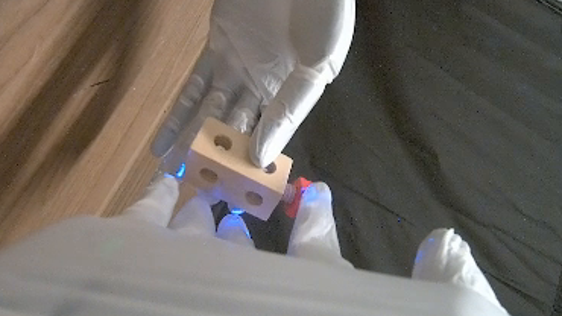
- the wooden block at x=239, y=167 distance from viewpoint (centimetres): 21.2
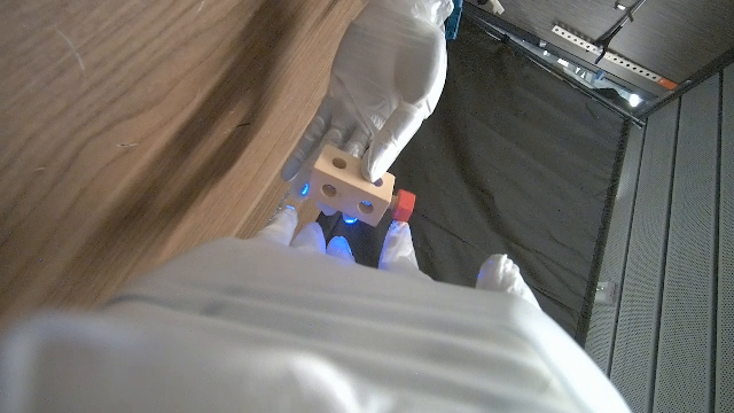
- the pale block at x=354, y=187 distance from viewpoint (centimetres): 21.1
